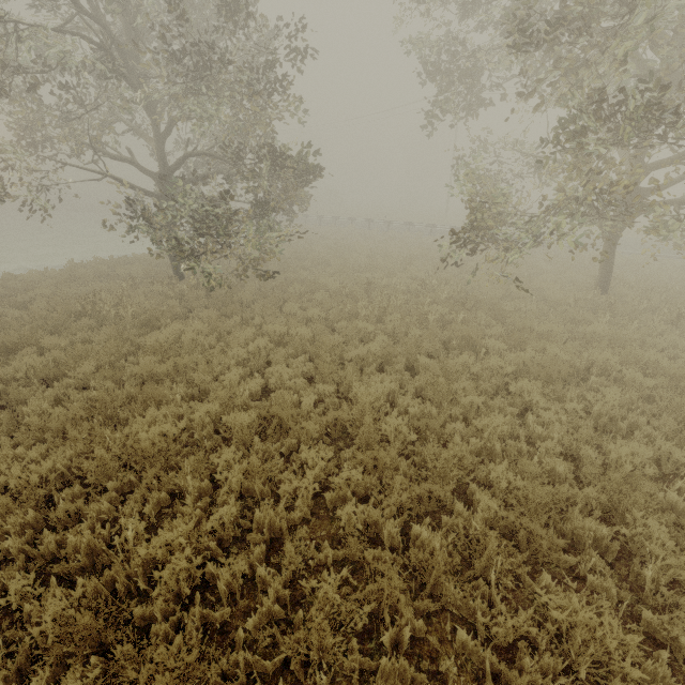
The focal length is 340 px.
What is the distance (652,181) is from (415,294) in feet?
23.3

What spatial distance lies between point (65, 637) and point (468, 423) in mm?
5897

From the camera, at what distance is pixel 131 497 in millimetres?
4629

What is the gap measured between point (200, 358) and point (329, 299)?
16.4 ft

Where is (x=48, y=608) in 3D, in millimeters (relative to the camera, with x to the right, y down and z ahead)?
(-2842, 2572, 3312)

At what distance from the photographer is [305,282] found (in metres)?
13.8

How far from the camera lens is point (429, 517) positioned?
452cm

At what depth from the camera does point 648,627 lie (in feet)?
11.0

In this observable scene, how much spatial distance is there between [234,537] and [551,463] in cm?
445

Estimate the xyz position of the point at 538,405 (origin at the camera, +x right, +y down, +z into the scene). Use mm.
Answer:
(3582, 1142, 6246)

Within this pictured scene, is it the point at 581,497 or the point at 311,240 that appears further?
the point at 311,240

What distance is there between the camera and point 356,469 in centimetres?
464

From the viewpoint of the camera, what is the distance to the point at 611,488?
15.1ft

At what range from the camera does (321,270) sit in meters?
16.3

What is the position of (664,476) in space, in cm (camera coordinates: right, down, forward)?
(482, 201, 513)

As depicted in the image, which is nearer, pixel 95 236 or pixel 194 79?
pixel 194 79

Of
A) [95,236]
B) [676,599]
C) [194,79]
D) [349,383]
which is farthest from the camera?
[95,236]

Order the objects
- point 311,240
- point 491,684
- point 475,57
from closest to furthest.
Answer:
point 491,684, point 475,57, point 311,240

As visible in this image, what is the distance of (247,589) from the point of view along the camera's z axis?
3.72m

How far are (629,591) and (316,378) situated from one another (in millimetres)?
5453

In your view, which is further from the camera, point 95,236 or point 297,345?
point 95,236

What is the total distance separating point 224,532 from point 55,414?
4221 millimetres
